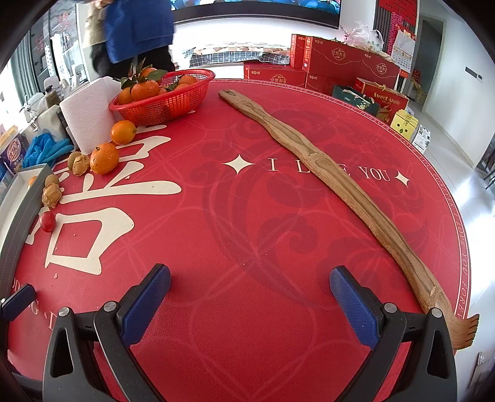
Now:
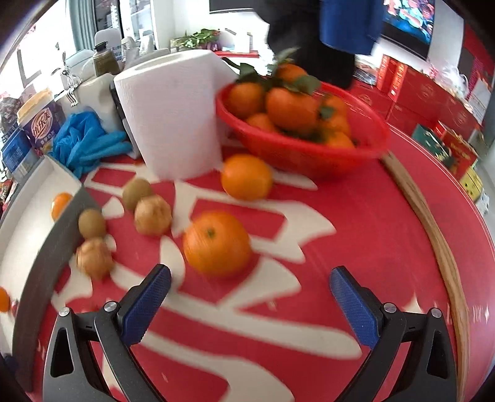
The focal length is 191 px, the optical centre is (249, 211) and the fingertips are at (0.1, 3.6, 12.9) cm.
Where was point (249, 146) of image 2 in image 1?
[127, 119]
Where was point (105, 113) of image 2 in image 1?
[56, 130]
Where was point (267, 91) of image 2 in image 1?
[132, 87]
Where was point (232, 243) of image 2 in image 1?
[106, 150]
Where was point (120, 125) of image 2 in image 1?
[65, 133]
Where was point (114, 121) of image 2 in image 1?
[61, 133]
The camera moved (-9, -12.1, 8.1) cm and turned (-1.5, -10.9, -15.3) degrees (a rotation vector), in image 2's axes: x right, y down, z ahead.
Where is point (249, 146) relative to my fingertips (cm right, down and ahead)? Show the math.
Match in image 1: (127, 119)
Lens distortion: too large to triangulate
Estimated depth ≈ 14.8 cm
Right of the camera ≈ 0.0 cm
Down from the camera ≈ -5.2 cm
From the fingertips = (right, down, depth) - fingertips = (0.0, -5.2, 14.8) - (0.1, 3.6, 12.9) = (-0.1, -8.8, 1.9) cm
Between the fingers? no
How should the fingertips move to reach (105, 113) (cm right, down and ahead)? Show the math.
Match in image 1: (56, 130)
Lens distortion: too large to triangulate
Estimated depth ≈ 15.4 cm
Right of the camera ≈ -16.9 cm
Down from the camera ≈ -11.6 cm
From the fingertips = (right, down, depth) - fingertips = (-16.9, -11.6, 15.4) - (0.1, 3.6, 12.9) = (-17.0, -15.2, 2.5) cm
Between the fingers? no
